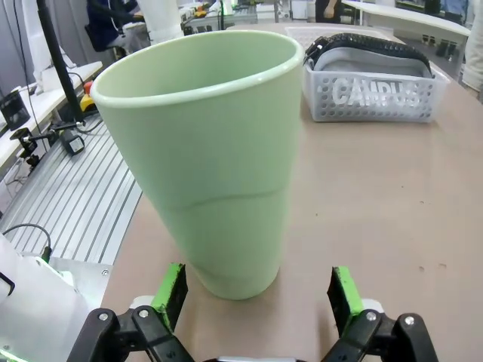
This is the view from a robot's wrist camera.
Please check if the pale green cup at x=204, y=151's width goes beyond 9.1 centimeters.
a) Yes
b) No
Answer: b
Tell me how far into the scene the pale green cup at x=204, y=151 sits, measured from the camera.
a) 8.5 centimeters
b) 5.1 centimeters
Answer: a
